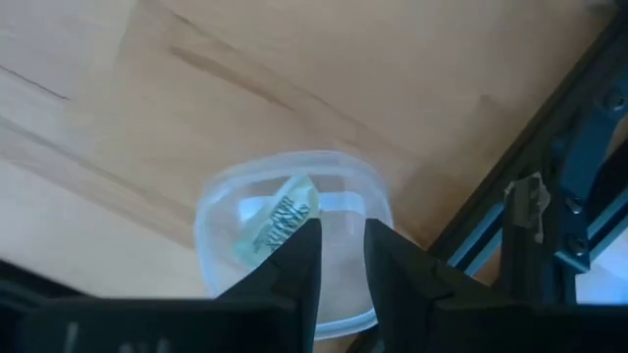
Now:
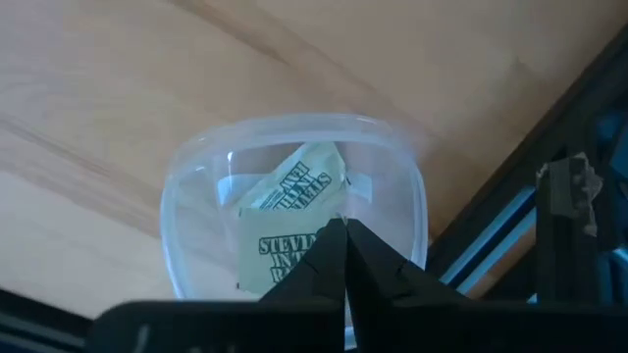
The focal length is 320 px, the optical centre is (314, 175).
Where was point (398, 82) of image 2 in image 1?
[383, 118]
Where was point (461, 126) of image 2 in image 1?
[441, 151]
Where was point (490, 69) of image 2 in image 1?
[460, 103]
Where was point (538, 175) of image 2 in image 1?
[506, 191]
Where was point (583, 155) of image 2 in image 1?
[538, 174]
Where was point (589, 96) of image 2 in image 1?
[547, 123]
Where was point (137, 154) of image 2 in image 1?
[180, 183]
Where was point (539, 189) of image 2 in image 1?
[506, 204]
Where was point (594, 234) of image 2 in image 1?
[540, 241]
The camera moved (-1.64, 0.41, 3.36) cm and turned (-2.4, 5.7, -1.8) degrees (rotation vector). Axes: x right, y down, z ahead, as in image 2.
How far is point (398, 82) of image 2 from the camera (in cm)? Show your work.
Match in image 1: (383, 118)
Lens distortion: small
Corrected for the turn = (383, 118) rotated by (2.4, -5.7, 1.8) degrees = (353, 107)
Disparity in x = 353 − 398 = -45 px
Pixels from centre = 353 − 314 = 39 px
Depth = (focal length × move right − pixels from centre × move ahead) ÷ disparity = (320 × (-1.64) − 39 × 3.36) ÷ (-45) = (-524.8 − 131.04) ÷ (-45) = -655.84 ÷ (-45) = 14.6 cm
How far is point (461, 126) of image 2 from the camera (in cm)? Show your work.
Match in image 1: (441, 151)
Lens distortion: small
Corrected for the turn = (441, 151) rotated by (2.4, -5.7, 1.8) degrees = (407, 142)
Disparity in x = 407 − 461 = -54 px
Pixels from centre = 407 − 314 = 93 px
Depth = (focal length × move right − pixels from centre × move ahead) ÷ disparity = (320 × (-1.64) − 93 × 3.36) ÷ (-54) = (-524.8 − 312.48) ÷ (-54) = -837.28 ÷ (-54) = 15.5 cm
